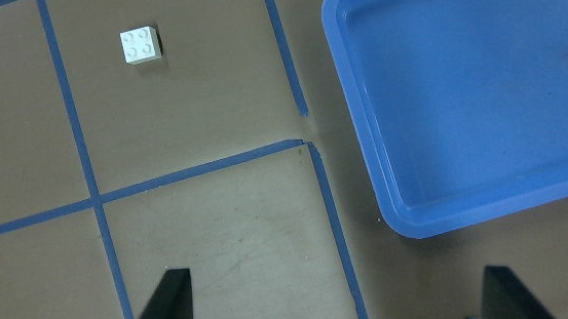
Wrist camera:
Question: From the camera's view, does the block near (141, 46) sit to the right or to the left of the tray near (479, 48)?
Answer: Left

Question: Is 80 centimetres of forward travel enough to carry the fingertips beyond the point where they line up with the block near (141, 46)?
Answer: Yep

